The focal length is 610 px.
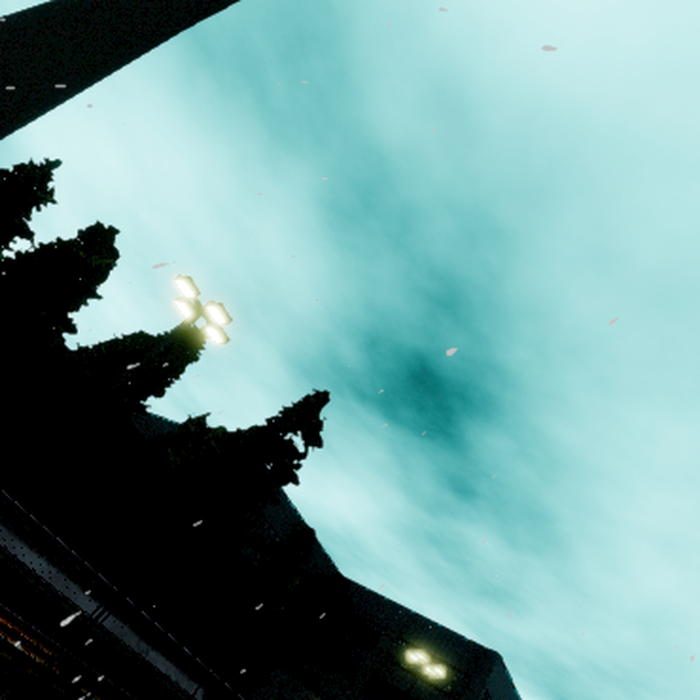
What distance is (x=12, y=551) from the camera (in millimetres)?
9257

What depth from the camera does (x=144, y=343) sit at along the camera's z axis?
34737 mm

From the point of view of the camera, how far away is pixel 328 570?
165ft

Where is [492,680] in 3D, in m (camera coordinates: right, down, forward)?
(10.46, 24.10, 40.40)

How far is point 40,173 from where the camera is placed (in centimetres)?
4021

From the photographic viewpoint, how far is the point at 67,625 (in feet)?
32.7

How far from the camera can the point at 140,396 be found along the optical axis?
3247 centimetres

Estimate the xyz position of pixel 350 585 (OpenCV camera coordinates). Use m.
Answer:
(0.29, 20.65, 50.36)

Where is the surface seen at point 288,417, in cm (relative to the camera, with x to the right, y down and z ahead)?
(-266, 332, 2812)

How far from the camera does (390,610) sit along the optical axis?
46.8m

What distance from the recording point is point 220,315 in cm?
1923

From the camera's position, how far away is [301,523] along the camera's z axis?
47.2 m
